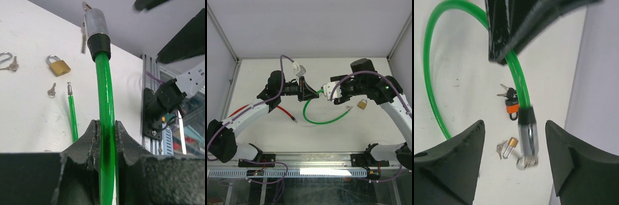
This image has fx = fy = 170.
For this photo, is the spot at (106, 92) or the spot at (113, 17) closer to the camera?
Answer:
spot at (106, 92)
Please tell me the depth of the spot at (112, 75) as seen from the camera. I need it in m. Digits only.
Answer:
0.584
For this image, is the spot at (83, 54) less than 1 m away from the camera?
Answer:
Yep
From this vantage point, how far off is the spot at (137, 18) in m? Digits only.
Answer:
0.635
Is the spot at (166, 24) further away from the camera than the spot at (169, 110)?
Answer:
Yep
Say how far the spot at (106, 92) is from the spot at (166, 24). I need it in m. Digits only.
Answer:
0.626
